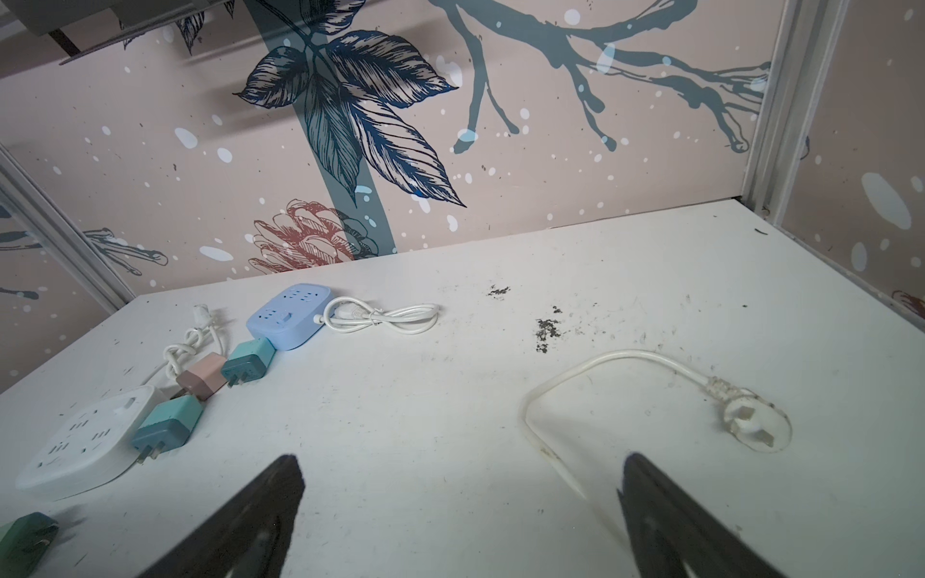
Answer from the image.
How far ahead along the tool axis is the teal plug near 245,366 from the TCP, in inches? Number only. 9.3
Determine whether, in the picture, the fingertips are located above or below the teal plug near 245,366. below
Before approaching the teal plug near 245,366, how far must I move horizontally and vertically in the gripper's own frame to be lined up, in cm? left: 24.6; down: 16.1
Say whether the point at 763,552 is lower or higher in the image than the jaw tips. lower
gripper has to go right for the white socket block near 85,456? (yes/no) no
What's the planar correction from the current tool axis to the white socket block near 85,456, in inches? left: 14.0; down: 7.4
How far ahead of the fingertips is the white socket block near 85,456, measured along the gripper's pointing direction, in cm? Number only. 14.7
